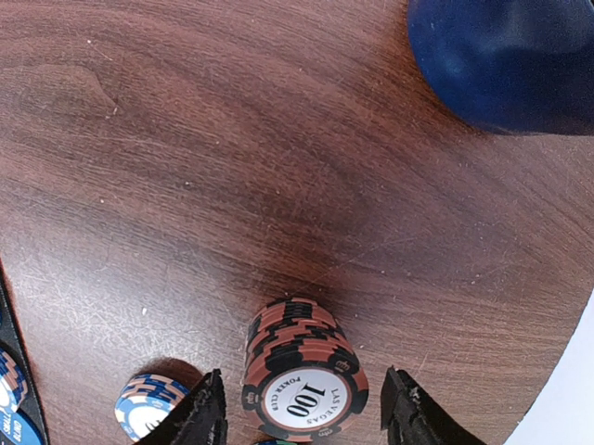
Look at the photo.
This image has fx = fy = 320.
(1) what depth is point 73,324 at
I need it in cm.
Solution: 11.7
(2) What's the length of the vector from point 127,69 to point 73,324? I need it in cm.
Solution: 11.8
(3) At what distance from the camera does point 127,69 appear? I need it in cm.
Solution: 10.3
